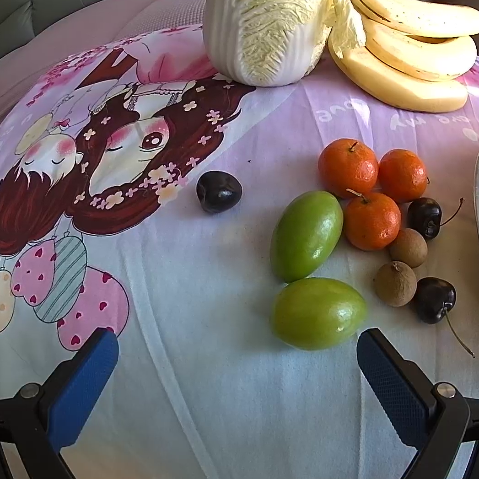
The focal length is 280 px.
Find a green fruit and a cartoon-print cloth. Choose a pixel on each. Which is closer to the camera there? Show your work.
Green fruit: at (315, 314), depth ≈ 12.9 cm
Cartoon-print cloth: at (78, 227), depth ≈ 20.8 cm
Compare the depths: 12.9 < 20.8
Closer to the camera: green fruit
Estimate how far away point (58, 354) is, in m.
0.167
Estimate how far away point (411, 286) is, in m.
0.136
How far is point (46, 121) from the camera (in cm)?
26.9
